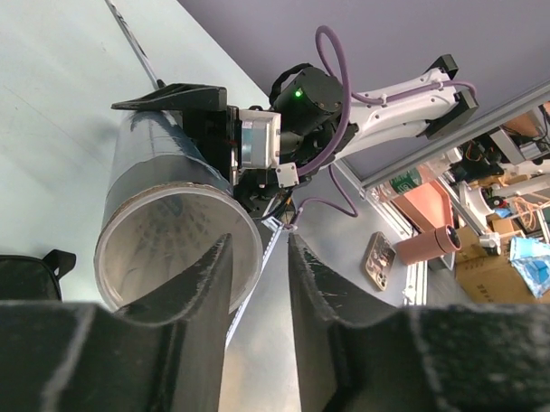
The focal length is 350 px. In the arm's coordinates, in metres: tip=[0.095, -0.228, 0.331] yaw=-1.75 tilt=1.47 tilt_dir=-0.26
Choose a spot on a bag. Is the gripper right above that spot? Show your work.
Bag: pixel (0, 276)
Spot straight below the gripper: (237, 251)
Offset right in the picture ~ -0.077 m
Offset up in the picture ~ 0.054 m (as if seen from straight overhead; perspective puts the point's pixel below the landing spot)
Picture right, in the arm's axes = (cos(yaw), sin(yaw)) = (cos(-1.75), sin(-1.75)) = (-0.178, -0.984)
Picture up, in the arm's axes = (-sin(yaw), cos(yaw)) = (0.984, -0.178)
Move = offset right * picture right + offset up * picture up = -0.077 * (-0.178, -0.984) + 0.054 * (0.984, -0.178) = (0.067, 0.066) m
Target = tip + move = (0.095, -0.228) + (0.067, 0.066) = (0.162, -0.162) m
Distance to move = sqrt(0.067**2 + 0.066**2) = 0.094 m
Lined up (within 0.02 m)? 0.094 >= 0.02, so no
